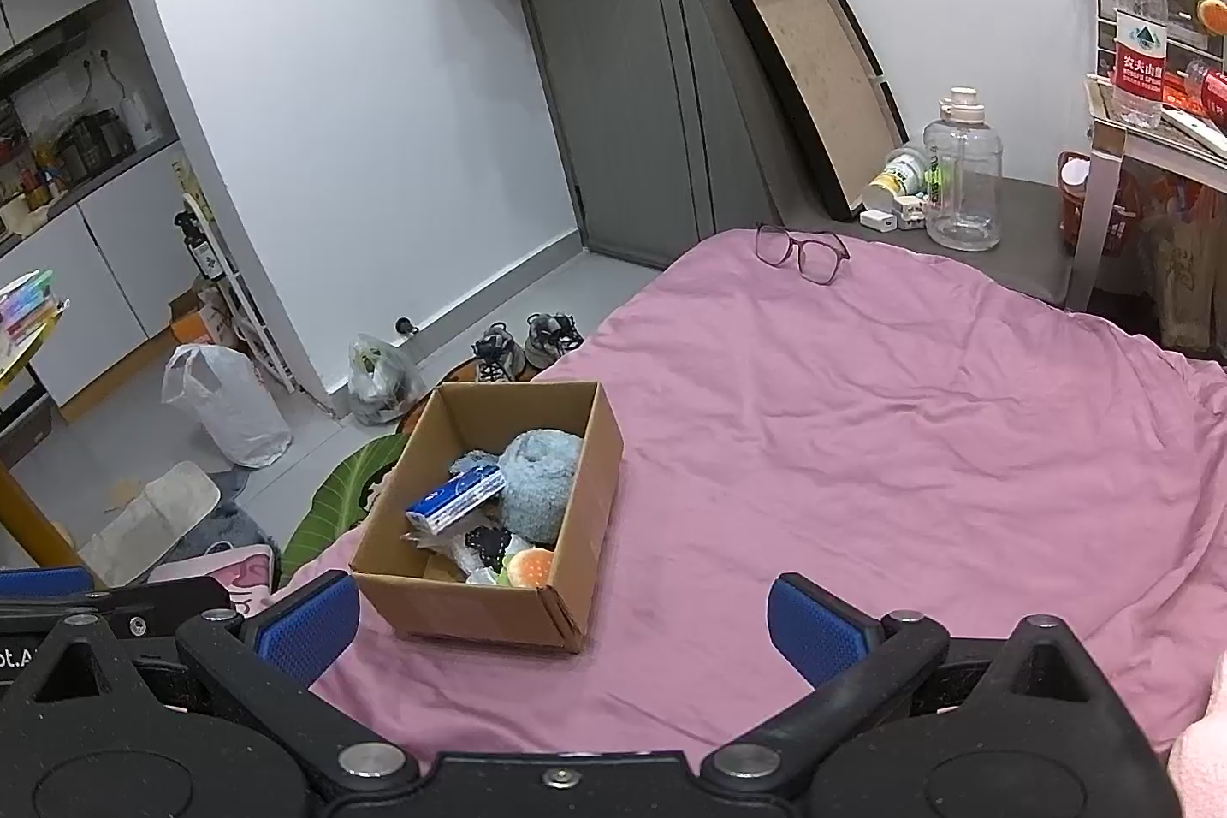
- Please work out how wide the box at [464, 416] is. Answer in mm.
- 175 mm
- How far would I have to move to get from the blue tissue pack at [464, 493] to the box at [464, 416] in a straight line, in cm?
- 11.4 cm
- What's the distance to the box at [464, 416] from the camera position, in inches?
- 22.5 in
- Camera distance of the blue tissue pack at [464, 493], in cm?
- 47.6 cm
